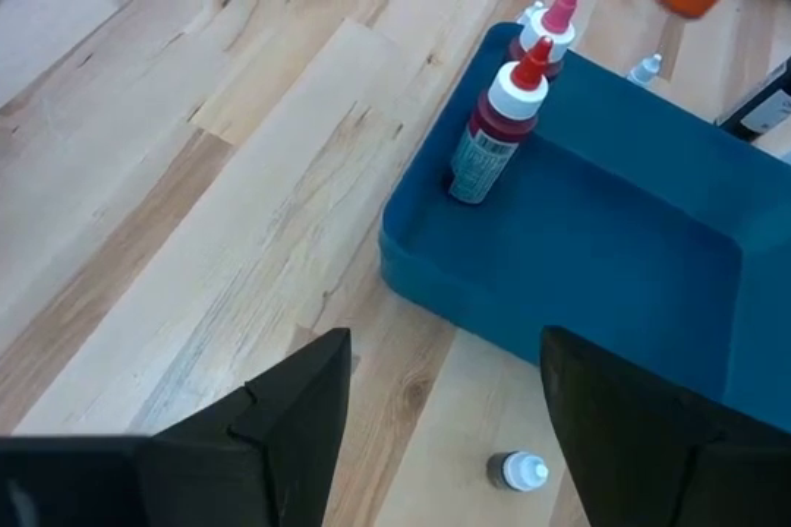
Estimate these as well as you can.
Input: Estimate the red bottle at (501,122)'s real width, not how big it looks in the image. I need it in inches. Tell me briefly.
Output: I'd say 1.3 inches.
Input: Jaw opening for the cap at (525,466)? I need it in inches. Tell me briefly.
Output: Close to 0.9 inches.
Input: At what distance from the camera does the cap at (525,466) appear? I need it in inches. Tell me briefly.
Output: The depth is 8.9 inches.
Input: distance from camera to the red bottle at (501,122)? I need it in inches. Tell me briefly.
Output: Somewhere near 9.9 inches.
